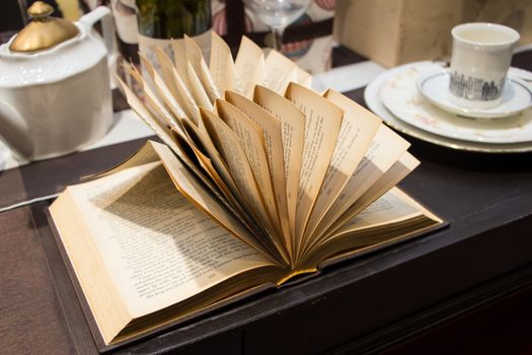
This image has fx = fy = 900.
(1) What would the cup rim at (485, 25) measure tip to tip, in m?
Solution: Best guess, 0.065 m.
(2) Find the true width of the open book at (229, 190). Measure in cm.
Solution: Probably around 26.3 cm.
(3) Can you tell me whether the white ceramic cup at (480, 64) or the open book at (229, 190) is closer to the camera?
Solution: The open book is nearer.
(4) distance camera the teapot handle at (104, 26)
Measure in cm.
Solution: It's about 90.7 cm away.
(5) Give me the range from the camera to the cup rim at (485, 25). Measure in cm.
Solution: 87.1 cm or so.
